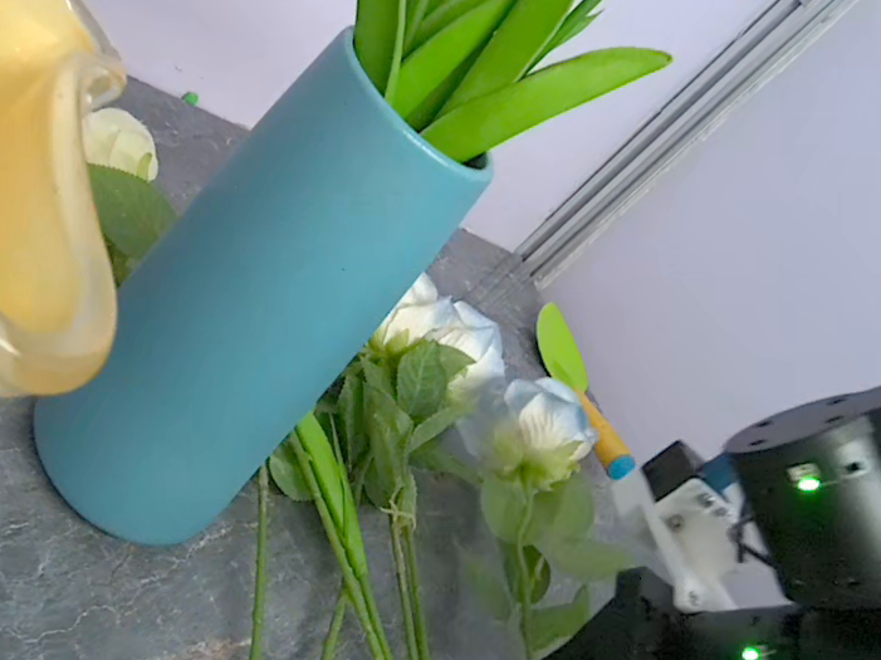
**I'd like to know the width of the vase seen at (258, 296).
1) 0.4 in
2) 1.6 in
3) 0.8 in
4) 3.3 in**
4)

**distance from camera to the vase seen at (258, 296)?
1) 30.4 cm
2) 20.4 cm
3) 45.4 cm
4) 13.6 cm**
1)

